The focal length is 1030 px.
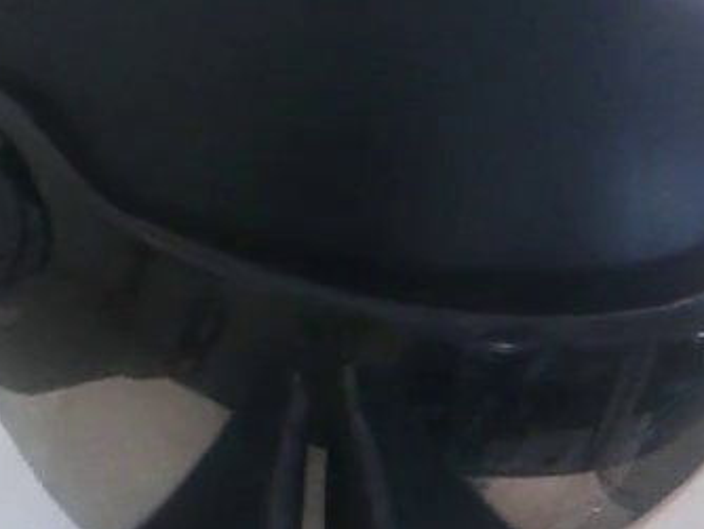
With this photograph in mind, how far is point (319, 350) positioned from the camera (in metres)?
0.122

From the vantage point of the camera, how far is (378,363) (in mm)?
120

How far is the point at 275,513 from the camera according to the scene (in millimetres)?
84

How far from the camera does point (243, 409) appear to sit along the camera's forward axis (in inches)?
4.03

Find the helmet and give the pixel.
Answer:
(294, 17)

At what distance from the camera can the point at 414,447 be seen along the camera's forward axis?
96 mm

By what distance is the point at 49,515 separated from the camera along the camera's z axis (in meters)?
0.411
